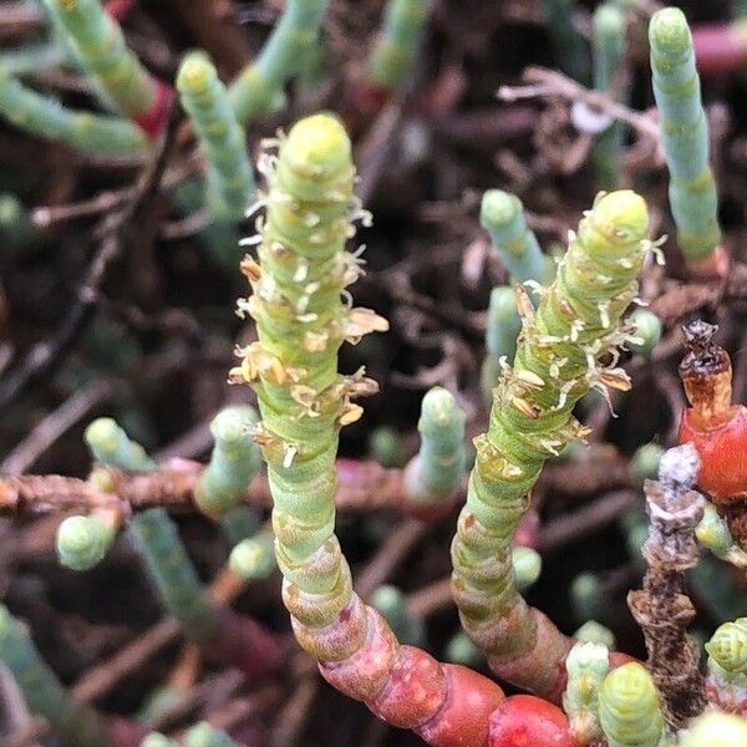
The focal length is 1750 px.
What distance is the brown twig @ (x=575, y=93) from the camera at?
15.4 centimeters
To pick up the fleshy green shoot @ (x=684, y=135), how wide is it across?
0.3 centimeters
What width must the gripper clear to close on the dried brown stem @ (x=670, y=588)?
0.3 centimeters
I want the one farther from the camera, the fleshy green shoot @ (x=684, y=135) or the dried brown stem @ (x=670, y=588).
the fleshy green shoot
